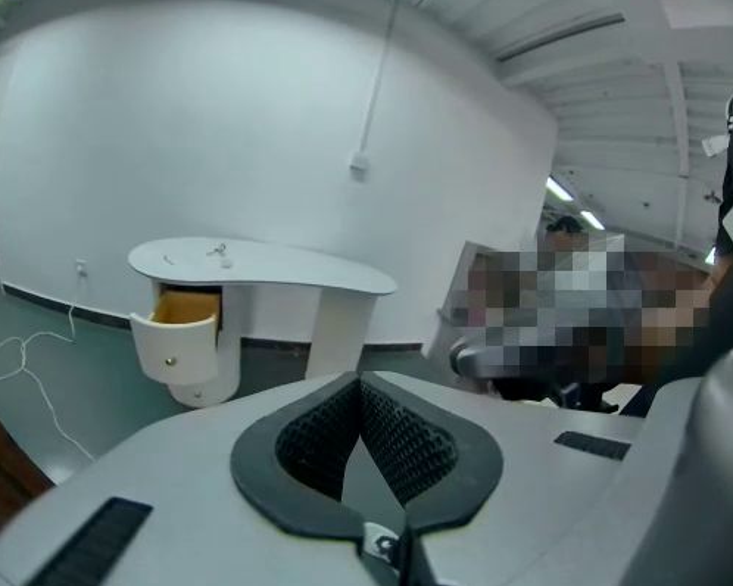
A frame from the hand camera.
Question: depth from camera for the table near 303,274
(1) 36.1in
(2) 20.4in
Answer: (1) 36.1in

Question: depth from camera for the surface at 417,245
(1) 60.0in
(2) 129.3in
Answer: (1) 60.0in

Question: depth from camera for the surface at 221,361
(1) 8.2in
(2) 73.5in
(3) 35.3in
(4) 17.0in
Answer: (3) 35.3in

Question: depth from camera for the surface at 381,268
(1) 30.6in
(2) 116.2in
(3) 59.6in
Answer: (3) 59.6in

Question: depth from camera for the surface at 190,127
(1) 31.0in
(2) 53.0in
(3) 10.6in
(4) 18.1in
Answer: (1) 31.0in

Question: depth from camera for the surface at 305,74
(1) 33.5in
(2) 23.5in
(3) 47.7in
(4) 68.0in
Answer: (1) 33.5in

